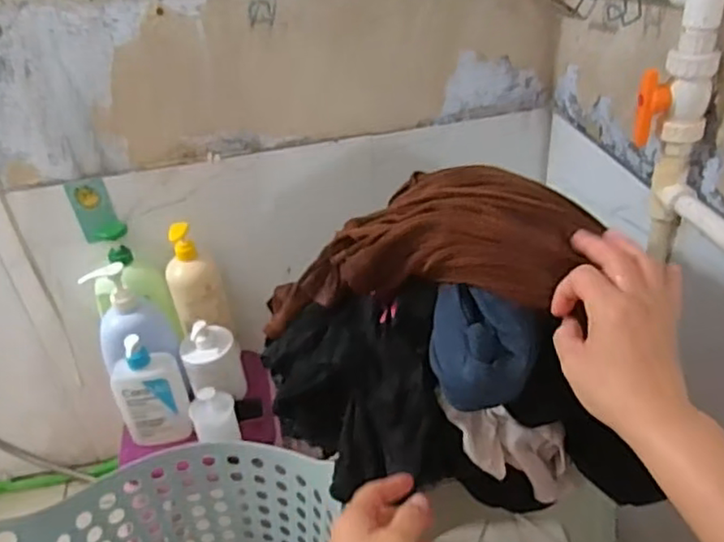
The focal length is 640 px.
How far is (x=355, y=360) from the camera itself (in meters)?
0.580

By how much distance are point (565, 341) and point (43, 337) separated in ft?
3.012

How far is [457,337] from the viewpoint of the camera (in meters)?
0.502

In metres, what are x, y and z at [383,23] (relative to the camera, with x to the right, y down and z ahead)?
(0.031, -0.362, 0.935)

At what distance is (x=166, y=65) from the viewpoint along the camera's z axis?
2.961 feet

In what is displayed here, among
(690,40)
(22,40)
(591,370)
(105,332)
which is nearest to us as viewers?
(591,370)

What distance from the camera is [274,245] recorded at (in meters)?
1.028

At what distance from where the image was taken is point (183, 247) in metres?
0.971

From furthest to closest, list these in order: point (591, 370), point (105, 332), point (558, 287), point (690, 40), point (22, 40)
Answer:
point (105, 332) > point (22, 40) > point (690, 40) > point (558, 287) > point (591, 370)

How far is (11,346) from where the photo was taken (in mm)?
1122

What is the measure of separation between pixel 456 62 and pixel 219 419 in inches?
25.55

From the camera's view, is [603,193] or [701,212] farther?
[603,193]

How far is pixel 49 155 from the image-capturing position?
0.940 meters

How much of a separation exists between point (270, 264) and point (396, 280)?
528 millimetres

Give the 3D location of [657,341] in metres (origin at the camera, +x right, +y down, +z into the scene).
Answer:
(0.197, 0.047, 0.427)

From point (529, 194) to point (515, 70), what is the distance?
0.526 metres

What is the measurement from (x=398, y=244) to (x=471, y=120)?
55.7 cm

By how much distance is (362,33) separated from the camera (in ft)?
3.082

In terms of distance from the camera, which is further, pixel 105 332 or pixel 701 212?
pixel 105 332

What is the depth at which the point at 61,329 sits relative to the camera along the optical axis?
41.93 inches

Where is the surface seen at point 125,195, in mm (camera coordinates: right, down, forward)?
(-368, -117, 994)

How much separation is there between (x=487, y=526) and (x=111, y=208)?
0.856 metres
